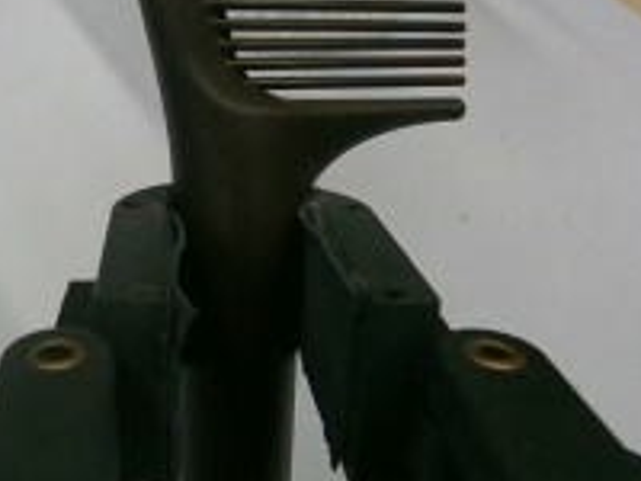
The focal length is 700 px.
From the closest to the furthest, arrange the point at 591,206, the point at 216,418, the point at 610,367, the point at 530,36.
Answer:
1. the point at 216,418
2. the point at 610,367
3. the point at 591,206
4. the point at 530,36

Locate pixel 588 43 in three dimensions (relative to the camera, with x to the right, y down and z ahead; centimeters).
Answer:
(11.5, -8.7, 33.0)

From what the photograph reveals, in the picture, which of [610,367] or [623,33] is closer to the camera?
[610,367]

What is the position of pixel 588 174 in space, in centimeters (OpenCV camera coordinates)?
(9.8, -2.5, 28.6)

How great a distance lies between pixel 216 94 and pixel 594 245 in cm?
21.5

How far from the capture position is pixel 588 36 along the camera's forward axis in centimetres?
33.3

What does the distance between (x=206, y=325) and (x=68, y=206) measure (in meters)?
0.139

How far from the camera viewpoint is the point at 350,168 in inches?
9.97

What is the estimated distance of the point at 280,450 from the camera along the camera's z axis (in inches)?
3.80

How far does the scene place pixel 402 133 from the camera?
0.888 ft

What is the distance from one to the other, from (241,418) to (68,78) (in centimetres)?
18.5

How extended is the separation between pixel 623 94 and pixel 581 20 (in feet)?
0.146

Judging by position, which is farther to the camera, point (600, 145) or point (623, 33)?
point (623, 33)

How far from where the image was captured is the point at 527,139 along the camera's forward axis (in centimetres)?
28.7

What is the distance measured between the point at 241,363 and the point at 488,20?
26.9 cm

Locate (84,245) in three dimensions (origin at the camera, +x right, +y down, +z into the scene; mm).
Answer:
(-72, 2, 206)

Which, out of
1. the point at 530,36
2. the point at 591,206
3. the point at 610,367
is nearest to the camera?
the point at 610,367

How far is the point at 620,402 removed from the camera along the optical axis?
0.775 ft

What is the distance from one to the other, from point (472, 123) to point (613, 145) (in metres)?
0.058

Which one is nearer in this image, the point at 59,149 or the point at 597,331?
the point at 59,149

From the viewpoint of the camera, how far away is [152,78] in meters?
0.250

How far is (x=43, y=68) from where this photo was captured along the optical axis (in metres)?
0.237

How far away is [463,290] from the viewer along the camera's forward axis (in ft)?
0.788
